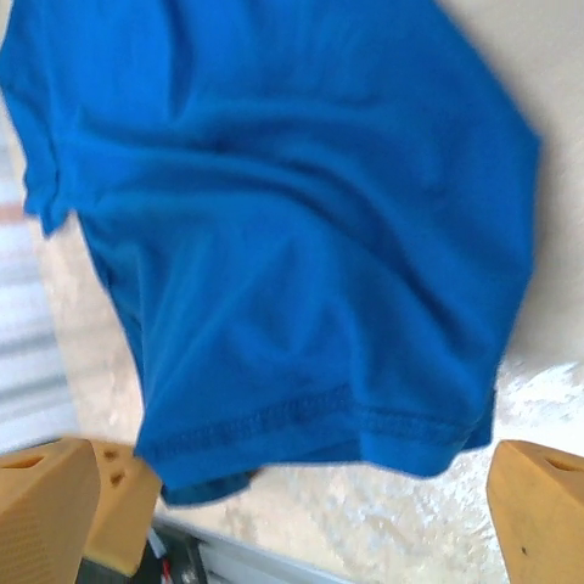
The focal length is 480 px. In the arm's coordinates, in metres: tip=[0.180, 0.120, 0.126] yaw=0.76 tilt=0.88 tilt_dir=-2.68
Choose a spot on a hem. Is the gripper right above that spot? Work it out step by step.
Hem: pixel (316, 420)
Spot straight below the gripper: (548, 332)
Offset right in the image: about -0.051 m
Offset up in the image: about -0.032 m
Image right, in the arm's axes = (cos(yaw), sin(yaw)) = (cos(0.76), sin(0.76)) = (0.725, 0.689)
Image up, in the arm's axes = (-sin(yaw), cos(yaw)) = (-0.689, 0.725)
Move = offset right * image right + offset up * image up = -0.051 * (0.725, 0.689) + (-0.032) * (-0.689, 0.725) = (-0.015, -0.058) m
New position = tip + move = (0.180, 0.120) + (-0.015, -0.058) = (0.165, 0.062) m
Length of the move = sqrt((-0.015)^2 + (-0.058)^2) = 0.060 m
Lined up (within 0.02 m)? 0.060 >= 0.02, so no
